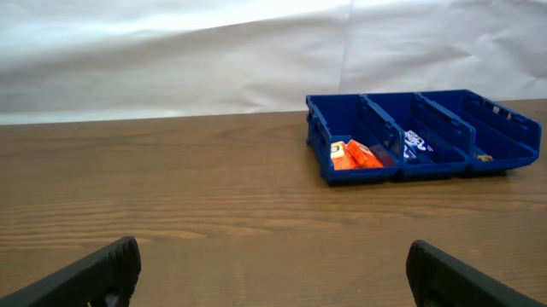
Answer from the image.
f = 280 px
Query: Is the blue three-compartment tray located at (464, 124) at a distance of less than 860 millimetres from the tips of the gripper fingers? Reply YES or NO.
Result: YES.
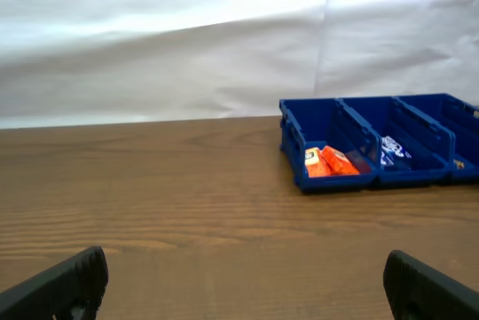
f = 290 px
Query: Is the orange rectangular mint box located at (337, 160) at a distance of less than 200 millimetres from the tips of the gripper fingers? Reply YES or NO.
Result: NO.
